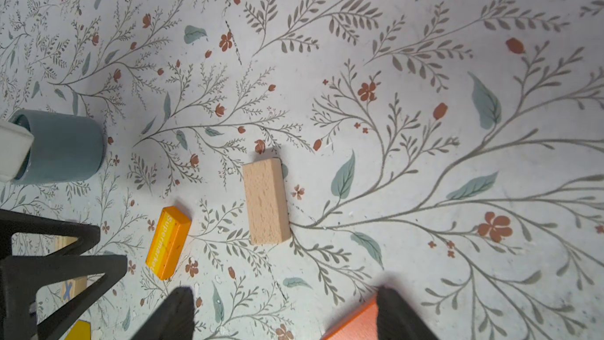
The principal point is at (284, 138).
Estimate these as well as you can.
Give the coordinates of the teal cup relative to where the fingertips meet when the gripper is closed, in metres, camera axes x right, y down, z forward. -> (-0.240, -0.034, 0.230)
